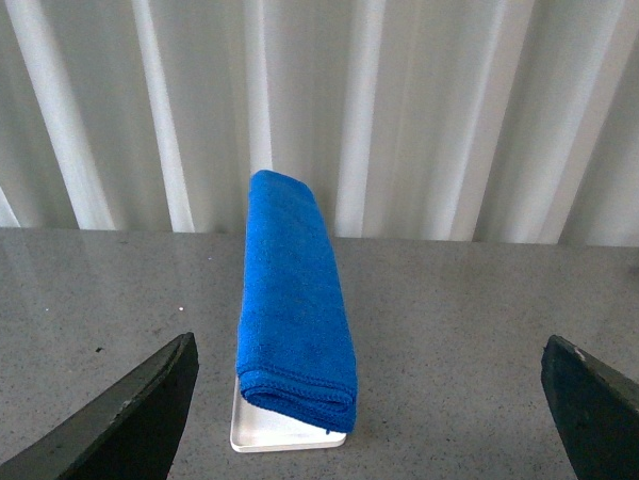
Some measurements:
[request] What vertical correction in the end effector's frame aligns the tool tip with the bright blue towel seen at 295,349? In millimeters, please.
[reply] It's 140 millimeters down in the gripper's frame.
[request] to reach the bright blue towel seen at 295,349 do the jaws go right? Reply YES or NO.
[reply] NO
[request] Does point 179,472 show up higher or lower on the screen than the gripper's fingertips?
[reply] Point 179,472 is lower in the image.
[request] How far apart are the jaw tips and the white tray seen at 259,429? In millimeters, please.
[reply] 329 millimeters away.
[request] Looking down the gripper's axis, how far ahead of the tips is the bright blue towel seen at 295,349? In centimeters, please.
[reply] About 15.9 centimeters along the axis.
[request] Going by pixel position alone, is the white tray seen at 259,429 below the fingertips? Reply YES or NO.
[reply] YES.
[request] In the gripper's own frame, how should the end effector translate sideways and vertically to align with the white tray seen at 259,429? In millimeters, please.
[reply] It's 71 millimeters left and 262 millimeters down in the gripper's frame.
